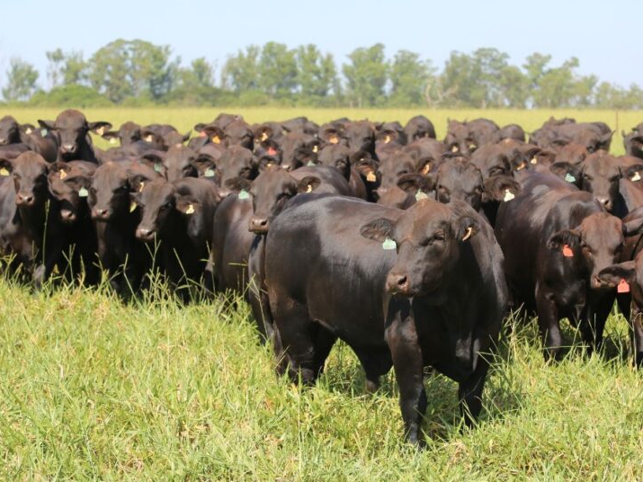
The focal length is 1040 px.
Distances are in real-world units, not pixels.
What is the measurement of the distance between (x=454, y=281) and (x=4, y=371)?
301 cm

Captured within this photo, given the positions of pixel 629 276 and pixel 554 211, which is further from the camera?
pixel 554 211

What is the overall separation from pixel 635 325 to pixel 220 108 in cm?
6410

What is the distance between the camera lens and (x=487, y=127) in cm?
1916

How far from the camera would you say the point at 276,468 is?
4.99 m

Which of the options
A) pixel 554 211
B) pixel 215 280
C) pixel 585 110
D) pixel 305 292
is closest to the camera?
pixel 305 292

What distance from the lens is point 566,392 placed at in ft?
20.5

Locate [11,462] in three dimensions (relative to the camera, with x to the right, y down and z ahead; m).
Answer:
(-1.52, 1.09, 5.16)

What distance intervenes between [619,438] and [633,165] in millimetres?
5499

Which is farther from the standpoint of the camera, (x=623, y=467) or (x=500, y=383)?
(x=500, y=383)

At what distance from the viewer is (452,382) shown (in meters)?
6.51

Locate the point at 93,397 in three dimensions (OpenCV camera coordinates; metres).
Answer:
(-1.29, 0.89, 5.95)

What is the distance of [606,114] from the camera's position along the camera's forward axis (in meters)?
53.9

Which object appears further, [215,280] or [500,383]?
[215,280]

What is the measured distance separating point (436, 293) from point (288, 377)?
1.54m

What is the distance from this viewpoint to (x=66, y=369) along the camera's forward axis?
6.43 meters

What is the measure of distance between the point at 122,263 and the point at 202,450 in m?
4.59

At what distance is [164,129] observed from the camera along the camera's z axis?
18994mm

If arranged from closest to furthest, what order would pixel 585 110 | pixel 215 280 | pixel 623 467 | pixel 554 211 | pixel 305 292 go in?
pixel 623 467 → pixel 305 292 → pixel 554 211 → pixel 215 280 → pixel 585 110

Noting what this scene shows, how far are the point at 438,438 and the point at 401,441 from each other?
0.25 meters

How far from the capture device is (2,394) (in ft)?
19.8

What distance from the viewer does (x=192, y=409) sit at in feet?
19.0

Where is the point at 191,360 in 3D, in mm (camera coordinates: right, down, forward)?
(-837, 766, 6703)
